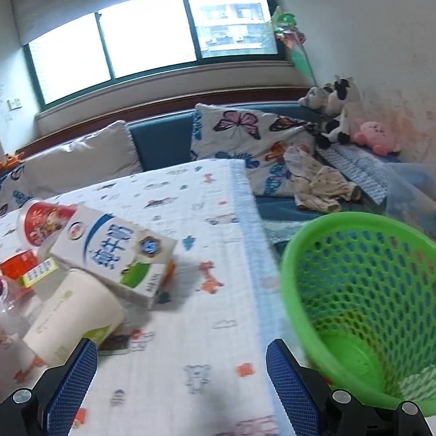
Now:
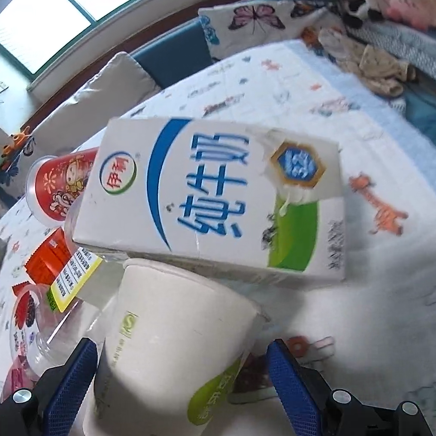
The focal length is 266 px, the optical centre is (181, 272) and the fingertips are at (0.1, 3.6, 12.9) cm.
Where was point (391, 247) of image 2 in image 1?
[204, 298]
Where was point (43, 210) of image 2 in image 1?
[25, 234]
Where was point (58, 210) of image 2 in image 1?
[34, 238]
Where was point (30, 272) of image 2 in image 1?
[2, 270]
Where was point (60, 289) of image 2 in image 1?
[29, 277]
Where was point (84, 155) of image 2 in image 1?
[62, 209]
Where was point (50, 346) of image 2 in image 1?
[10, 310]
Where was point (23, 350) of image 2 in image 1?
out of view
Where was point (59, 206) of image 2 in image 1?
[36, 235]
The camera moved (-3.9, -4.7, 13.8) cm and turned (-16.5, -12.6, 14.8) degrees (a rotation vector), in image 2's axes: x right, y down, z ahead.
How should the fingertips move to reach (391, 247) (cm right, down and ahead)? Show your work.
Same point in image 1: (204, 298)
Lens distortion: too large to triangulate
Depth ≈ 11.0 cm
Right of the camera ≈ 11.4 cm
Down from the camera ≈ -1.4 cm
Offset = (right, down, depth) - fingertips = (11.4, -1.4, 11.0) - (0.1, 3.6, 12.9) = (11.3, -5.0, -1.9) cm
Between the fingers? no
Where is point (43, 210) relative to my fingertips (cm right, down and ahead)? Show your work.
Same point in image 1: (25, 234)
Lens distortion: too large to triangulate
Depth ≈ 26.0 cm
Right of the camera ≈ -15.3 cm
Down from the camera ≈ -7.0 cm
Offset = (right, down, depth) - fingertips = (-15.3, -7.0, 26.0) - (0.1, 3.6, 12.9) = (-15.4, -10.6, 13.1) cm
Between the fingers? no
